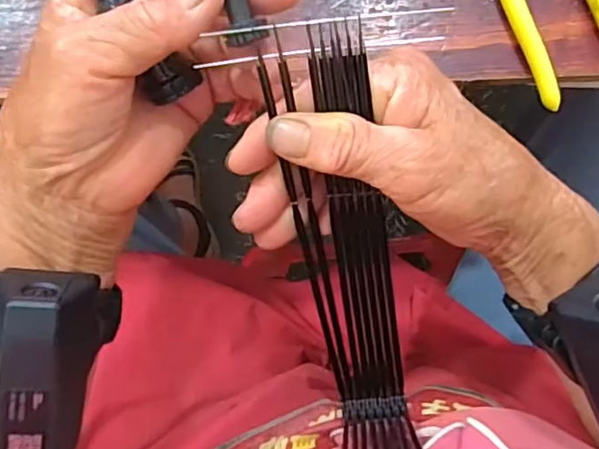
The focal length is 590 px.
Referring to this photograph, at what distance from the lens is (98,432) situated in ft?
1.599

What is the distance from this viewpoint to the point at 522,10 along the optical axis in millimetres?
296

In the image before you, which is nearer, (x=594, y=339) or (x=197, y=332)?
(x=594, y=339)

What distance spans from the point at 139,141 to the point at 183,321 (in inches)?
10.93

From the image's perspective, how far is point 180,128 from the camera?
0.273m

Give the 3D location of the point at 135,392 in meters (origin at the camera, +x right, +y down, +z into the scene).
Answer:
(-0.122, 0.125, 0.485)

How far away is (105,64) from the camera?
0.219m

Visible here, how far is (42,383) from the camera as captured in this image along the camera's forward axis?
0.219 meters

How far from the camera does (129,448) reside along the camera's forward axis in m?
0.474

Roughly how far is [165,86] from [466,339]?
31.4 cm

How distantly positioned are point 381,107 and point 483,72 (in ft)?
0.373

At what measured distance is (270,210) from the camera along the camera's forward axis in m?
0.264

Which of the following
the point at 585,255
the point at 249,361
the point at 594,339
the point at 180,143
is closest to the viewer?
the point at 594,339

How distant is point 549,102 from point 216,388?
0.328 m

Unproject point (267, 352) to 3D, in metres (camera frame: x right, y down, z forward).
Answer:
(-0.024, 0.104, 0.510)

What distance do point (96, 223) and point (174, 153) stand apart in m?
0.044

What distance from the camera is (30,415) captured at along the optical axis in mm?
228

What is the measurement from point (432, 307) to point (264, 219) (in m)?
0.281

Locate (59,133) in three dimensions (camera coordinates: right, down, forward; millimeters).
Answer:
(-86, -34, 225)

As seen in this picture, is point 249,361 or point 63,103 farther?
point 249,361

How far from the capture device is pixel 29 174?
0.238 meters

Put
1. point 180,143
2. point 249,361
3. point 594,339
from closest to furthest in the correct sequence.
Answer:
point 594,339, point 180,143, point 249,361

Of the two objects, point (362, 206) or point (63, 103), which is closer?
point (63, 103)
